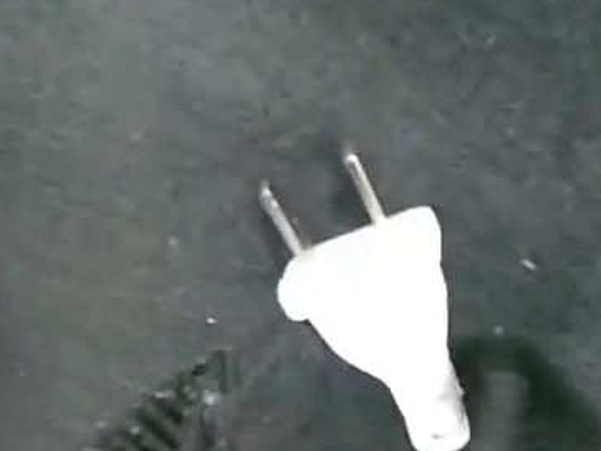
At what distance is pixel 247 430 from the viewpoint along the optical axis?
0.13 meters

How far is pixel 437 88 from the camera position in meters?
0.10

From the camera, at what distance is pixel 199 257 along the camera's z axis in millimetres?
121

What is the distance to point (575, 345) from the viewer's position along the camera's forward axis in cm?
11.5

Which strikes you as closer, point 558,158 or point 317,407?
point 558,158

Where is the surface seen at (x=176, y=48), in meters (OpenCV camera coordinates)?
(-0.018, -0.025, 0.109)

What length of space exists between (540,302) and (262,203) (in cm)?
4.5

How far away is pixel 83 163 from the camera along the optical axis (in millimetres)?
118

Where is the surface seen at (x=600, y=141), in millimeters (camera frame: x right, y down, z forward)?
(41, -11, 104)

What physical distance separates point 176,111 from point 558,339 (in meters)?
0.07

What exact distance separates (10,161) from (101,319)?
0.097ft

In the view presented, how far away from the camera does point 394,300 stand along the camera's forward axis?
0.360 ft

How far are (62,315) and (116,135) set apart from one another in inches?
1.37

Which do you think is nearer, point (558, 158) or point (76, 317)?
point (558, 158)

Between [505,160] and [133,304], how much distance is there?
2.53 inches

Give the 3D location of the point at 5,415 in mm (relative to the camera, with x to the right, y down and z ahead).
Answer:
(-55, 35, 139)

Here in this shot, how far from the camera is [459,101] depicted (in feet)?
0.34

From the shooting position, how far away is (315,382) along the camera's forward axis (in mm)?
125

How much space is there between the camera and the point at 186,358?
12.8 cm
